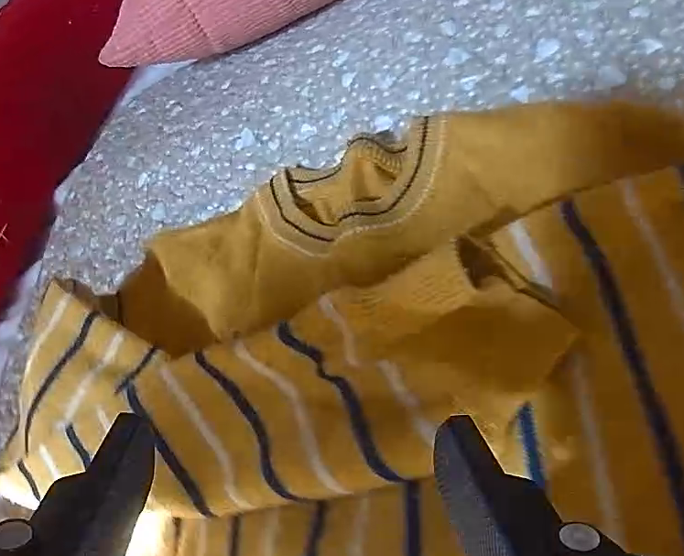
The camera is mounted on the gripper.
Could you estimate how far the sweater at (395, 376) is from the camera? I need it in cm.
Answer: 20.4
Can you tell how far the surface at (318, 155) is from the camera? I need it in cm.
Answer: 35.1
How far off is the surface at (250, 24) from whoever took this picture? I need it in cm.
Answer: 43.6
